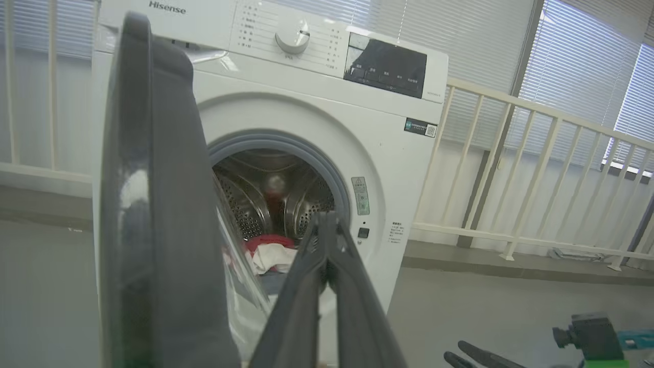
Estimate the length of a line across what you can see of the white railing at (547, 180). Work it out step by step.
True size: about 82.8 cm
Endpoints: (528, 244), (568, 114)
Apparent size = sqrt((568 - 528)^2 + (244 - 114)^2) = 136 px
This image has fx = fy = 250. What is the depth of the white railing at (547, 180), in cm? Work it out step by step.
Distance from the camera = focal length * true size / apparent size = 250 * 82.8 / 136 = 152.2 cm
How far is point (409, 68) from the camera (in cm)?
43.4
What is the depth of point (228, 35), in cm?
37.5
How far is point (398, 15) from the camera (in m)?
1.263
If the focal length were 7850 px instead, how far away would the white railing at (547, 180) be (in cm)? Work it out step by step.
Distance from the camera = focal length * true size / apparent size = 7850 * 82.8 / 136 = 4779.3 cm
